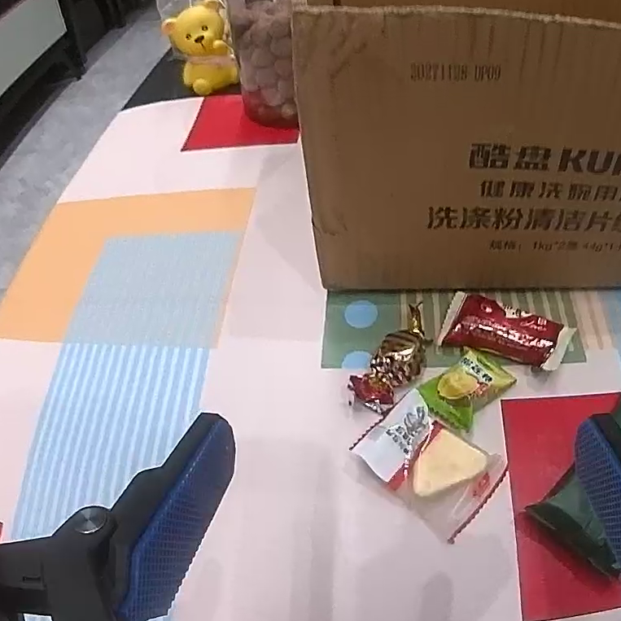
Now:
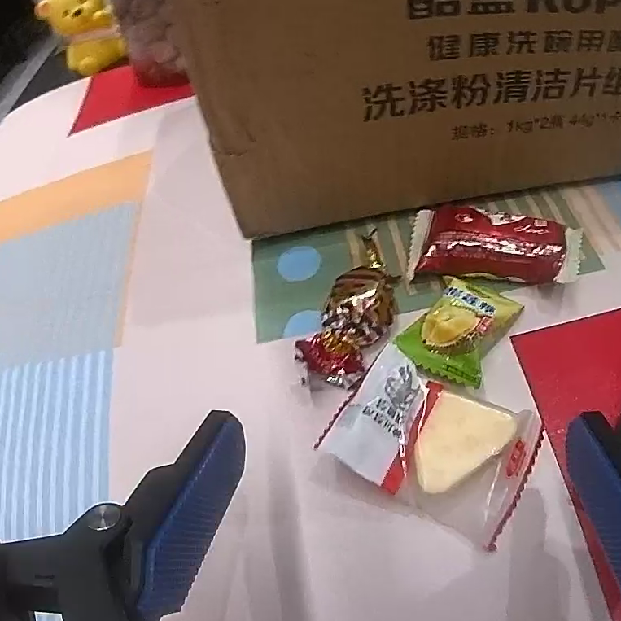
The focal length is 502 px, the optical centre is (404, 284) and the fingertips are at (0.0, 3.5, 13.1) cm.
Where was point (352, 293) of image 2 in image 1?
[395, 349]
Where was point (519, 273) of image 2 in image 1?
[518, 356]
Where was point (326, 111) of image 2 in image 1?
[400, 218]
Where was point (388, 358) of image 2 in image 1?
[411, 398]
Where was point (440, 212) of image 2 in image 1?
[471, 299]
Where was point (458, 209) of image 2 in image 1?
[484, 300]
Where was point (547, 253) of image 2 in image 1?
[540, 346]
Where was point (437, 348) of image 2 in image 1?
[446, 399]
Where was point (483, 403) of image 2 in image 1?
[469, 443]
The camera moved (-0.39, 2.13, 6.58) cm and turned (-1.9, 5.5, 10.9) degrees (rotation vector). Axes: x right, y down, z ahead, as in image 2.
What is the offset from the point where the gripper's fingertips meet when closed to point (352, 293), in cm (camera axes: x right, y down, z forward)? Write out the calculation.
Match in image 1: (395, 349)
Lens distortion: small
Corrected for the turn = (395, 349) rotated by (1.9, -5.5, -10.9) degrees = (358, 338)
Parallax in y = 338 − 293 = 45 px
Pixels from centre = 338 − 284 = 54 px
Depth = (focal length × move down − pixels from centre × move ahead) / parallax = (502 × 2.13 − 54 × 6.58) / 45 = (1069.26 − 355.32) / 45 = 713.94 / 45 = 15.9 cm
Right of the camera = (x − centre x) × depth / focal length = (352 − 404) × 15.9 / 502 = -1.6 cm
Down from the camera = (y − centre y) × depth / focal length = (293 − 284) × 15.9 / 502 = 0.3 cm
From the fingertips = (right, down, depth) − fingertips = (-1.6, 0.3, 15.9) − (0.0, 3.5, 13.1) = (-1.6, -3.2, 2.8) cm
Would the fingertips close on that exact spot? no
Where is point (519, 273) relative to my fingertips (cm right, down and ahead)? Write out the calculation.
Match in image 1: (518, 356)
Lens distortion: small
Corrected for the turn = (518, 356) rotated by (1.9, -5.5, -10.9) degrees = (478, 320)
Parallax in y = 320 − 273 = 47 px
Pixels from centre = 320 − 284 = 36 px
Depth = (focal length × move down − pixels from centre × move ahead) / parallax = (502 × 2.13 − 36 × 6.58) / 47 = (1069.26 − 236.88) / 47 = 832.38 / 47 = 17.7 cm
Right of the camera = (x − centre x) × depth / focal length = (519 − 404) × 17.7 / 502 = 4.1 cm
Down from the camera = (y − centre y) × depth / focal length = (273 − 284) × 17.7 / 502 = -0.4 cm
From the fingertips = (right, down, depth) − fingertips = (4.1, -0.4, 17.7) − (0.0, 3.5, 13.1) = (4.1, -3.9, 4.6) cm
Would the fingertips close on that exact spot? no
